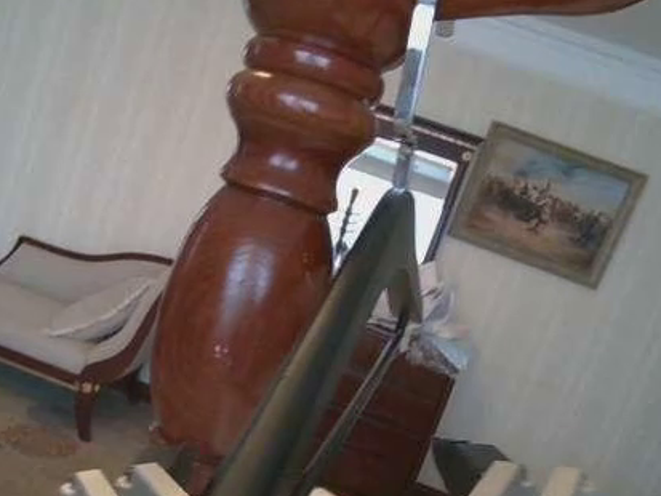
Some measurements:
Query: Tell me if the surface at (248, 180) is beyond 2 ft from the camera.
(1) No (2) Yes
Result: (1)
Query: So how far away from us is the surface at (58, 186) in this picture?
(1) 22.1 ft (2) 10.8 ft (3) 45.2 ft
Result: (2)
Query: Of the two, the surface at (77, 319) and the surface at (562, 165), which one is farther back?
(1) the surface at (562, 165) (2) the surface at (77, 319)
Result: (1)
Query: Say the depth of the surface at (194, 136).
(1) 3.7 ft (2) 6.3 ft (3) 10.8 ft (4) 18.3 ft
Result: (3)
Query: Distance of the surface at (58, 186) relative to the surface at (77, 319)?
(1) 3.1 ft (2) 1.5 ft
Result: (1)
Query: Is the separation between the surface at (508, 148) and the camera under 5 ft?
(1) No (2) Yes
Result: (1)
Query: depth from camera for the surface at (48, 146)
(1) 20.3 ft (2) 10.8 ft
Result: (2)
